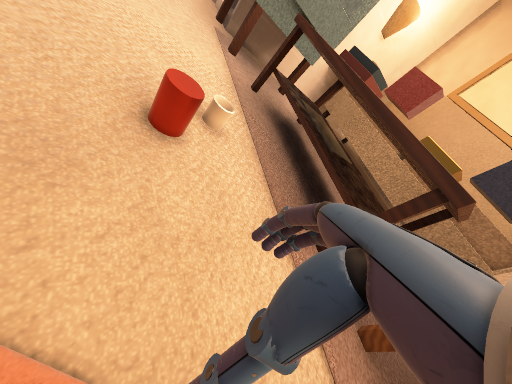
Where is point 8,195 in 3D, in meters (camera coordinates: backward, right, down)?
(-0.283, -0.377, 0.005)

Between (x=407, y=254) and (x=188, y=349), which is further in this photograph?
(x=188, y=349)

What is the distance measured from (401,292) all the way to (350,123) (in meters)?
2.305

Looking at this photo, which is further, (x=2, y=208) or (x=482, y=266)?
(x=482, y=266)

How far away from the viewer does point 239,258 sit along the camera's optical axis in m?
0.500

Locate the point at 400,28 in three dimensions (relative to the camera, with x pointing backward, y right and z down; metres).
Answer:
(-2.068, 1.606, -1.817)

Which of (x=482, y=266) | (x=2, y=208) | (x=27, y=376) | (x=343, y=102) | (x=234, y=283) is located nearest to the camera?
(x=27, y=376)

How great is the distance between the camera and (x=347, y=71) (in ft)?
2.543

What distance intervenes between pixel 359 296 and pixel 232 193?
56.0 cm

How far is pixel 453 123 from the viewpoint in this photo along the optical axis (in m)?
1.938

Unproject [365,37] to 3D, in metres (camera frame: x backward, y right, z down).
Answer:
(-2.125, 1.251, -1.765)

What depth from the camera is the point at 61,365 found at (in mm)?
236

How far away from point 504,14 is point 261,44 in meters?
2.889

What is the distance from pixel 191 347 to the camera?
1.089 ft

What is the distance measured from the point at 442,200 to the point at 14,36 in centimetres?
113.0

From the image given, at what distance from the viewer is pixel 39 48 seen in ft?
1.447

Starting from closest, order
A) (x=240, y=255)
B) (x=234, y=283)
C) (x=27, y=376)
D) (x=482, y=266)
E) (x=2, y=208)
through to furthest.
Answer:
(x=27, y=376)
(x=2, y=208)
(x=234, y=283)
(x=240, y=255)
(x=482, y=266)

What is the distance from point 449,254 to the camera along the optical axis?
6.5 cm

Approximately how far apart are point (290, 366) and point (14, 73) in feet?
2.186

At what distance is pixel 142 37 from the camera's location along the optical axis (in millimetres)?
757

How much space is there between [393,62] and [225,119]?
3008 mm

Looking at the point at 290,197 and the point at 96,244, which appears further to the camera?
the point at 290,197

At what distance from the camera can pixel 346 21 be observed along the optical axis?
1.419 metres
